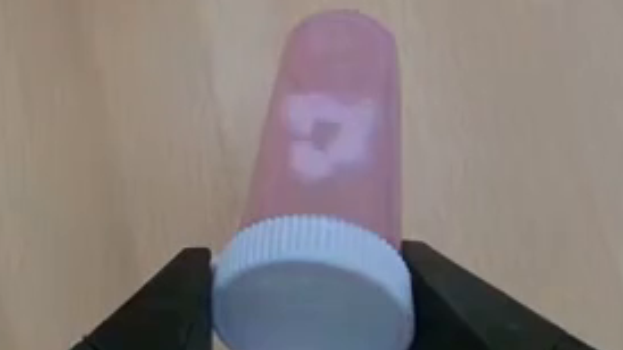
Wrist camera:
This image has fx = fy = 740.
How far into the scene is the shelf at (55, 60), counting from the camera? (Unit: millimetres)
Maybe 186 millimetres.
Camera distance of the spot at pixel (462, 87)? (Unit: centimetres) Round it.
The camera is 20 centimetres from the spot at pixel (462, 87).
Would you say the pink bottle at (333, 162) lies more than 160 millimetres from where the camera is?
No
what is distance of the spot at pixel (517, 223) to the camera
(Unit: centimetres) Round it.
Roughly 20 centimetres.
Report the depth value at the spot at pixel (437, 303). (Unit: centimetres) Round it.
About 9 centimetres.
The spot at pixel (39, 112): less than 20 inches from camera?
Yes
